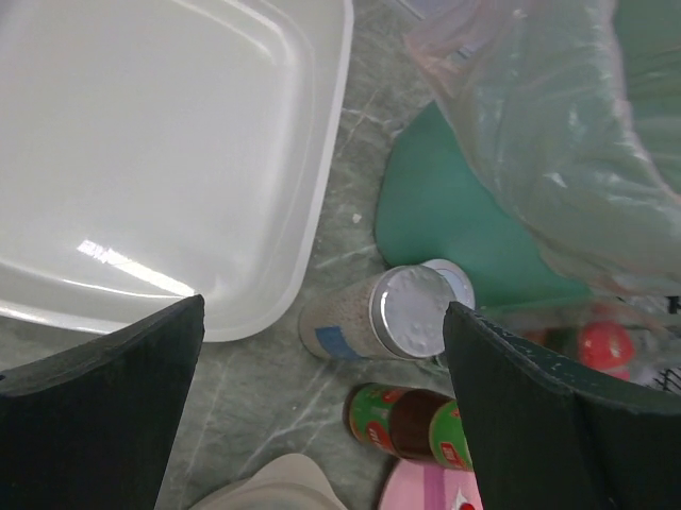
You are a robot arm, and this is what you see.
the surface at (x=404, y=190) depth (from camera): 37.1 centimetres.
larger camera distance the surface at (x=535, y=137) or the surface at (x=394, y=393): The surface at (x=394, y=393).
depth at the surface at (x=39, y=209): 30.7 centimetres.
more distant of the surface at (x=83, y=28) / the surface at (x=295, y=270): The surface at (x=83, y=28).
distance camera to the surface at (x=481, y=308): 37.2 centimetres.
